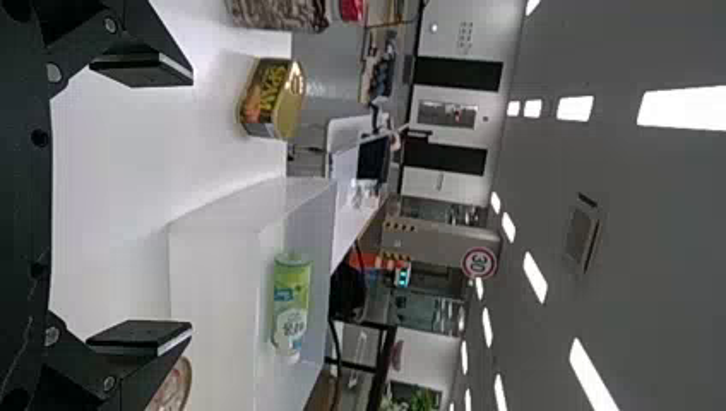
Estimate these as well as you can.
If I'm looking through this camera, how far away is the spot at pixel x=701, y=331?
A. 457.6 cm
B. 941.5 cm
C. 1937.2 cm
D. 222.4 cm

D

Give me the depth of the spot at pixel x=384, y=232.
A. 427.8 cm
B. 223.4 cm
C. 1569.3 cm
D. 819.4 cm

D

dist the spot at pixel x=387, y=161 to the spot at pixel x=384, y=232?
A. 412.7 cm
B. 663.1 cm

B

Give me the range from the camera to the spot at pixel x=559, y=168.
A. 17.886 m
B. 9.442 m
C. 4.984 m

C

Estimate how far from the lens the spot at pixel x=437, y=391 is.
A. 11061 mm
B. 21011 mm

A

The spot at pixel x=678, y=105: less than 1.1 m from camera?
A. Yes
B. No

B

